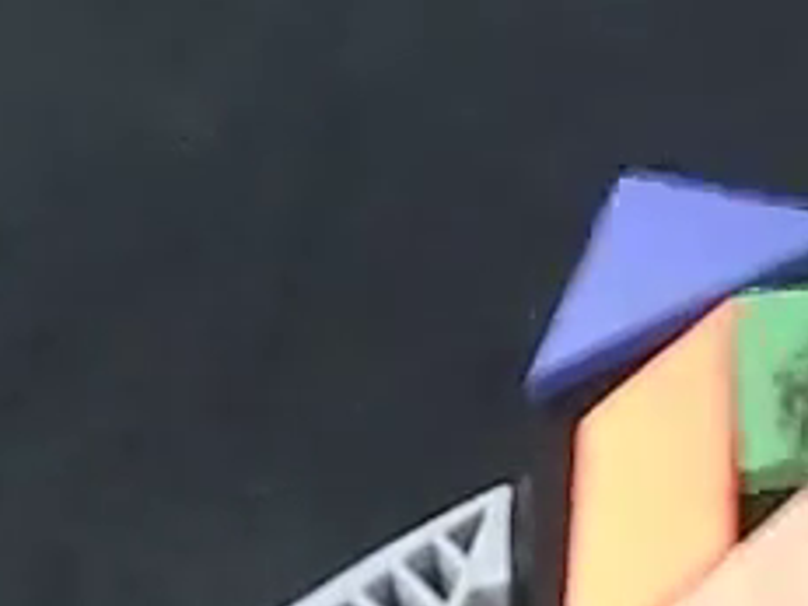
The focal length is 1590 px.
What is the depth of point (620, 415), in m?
0.27
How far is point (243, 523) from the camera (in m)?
0.27
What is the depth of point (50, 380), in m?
0.30
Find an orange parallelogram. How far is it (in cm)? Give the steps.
Position in the image: (648, 527)
Endpoints: (569, 499), (740, 509)
Apparent size = √((740 − 569)² + (509 − 499)²) = 171 px
Physical size ≈ 2.8 cm
Distance = focal length × physical size / apparent size = 1590 × 2.8 / 171 = 26.0 cm
